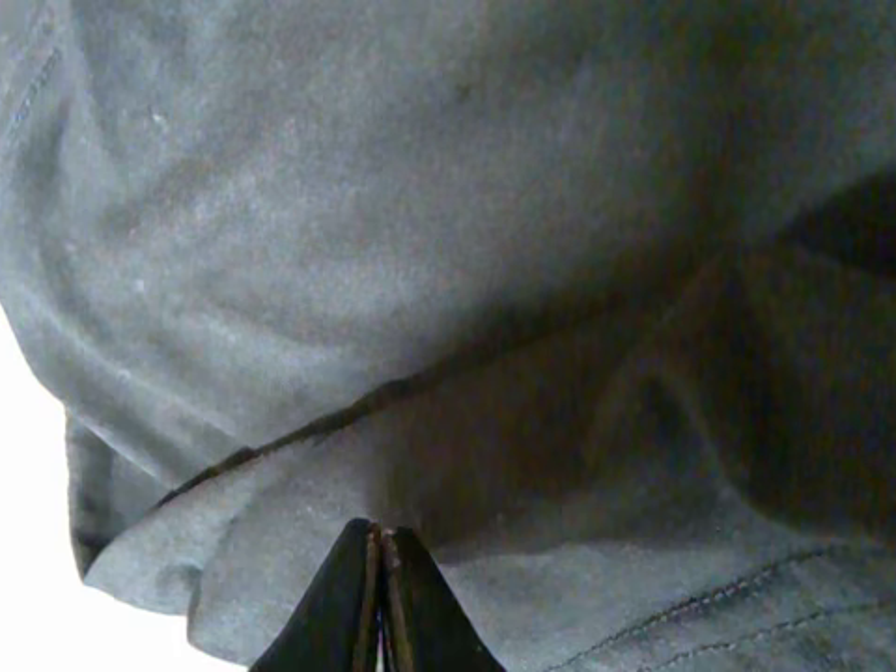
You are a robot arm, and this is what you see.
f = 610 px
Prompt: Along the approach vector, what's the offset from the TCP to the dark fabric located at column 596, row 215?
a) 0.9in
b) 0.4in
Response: a

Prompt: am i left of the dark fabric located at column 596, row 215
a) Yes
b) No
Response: a

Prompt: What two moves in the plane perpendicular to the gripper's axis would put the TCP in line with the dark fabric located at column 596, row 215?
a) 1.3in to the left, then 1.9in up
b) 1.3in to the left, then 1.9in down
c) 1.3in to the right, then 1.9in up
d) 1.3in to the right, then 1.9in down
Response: c

